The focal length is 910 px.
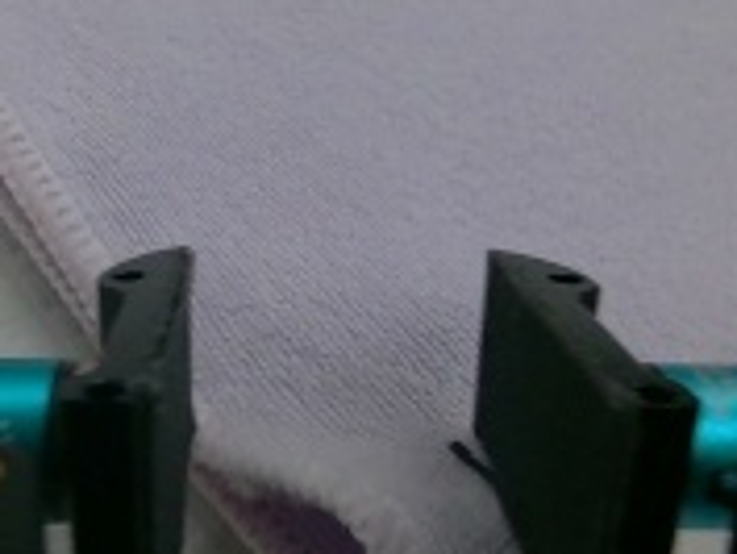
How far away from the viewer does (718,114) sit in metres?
0.20

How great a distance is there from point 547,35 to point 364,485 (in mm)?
131

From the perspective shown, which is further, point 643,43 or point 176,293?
point 643,43

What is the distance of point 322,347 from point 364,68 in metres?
0.07

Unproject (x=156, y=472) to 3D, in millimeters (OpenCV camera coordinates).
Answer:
(-17, 16, 71)

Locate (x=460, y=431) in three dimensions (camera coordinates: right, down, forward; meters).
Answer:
(0.011, 0.019, 0.114)

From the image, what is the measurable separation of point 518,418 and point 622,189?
9.1 centimetres

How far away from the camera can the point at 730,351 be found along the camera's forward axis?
15.1 centimetres

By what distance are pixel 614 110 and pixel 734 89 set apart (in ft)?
0.11

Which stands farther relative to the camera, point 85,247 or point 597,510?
point 85,247

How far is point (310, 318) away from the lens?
4.76 inches

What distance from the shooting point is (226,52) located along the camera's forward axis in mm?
161

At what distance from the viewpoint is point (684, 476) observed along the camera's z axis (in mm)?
74

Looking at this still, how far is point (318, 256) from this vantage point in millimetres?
131

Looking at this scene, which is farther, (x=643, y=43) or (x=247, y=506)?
(x=643, y=43)

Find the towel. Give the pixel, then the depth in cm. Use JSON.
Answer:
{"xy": [514, 35], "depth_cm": 19.0}

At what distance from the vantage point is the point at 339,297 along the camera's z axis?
0.413 ft

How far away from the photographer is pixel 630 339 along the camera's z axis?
14.4 centimetres
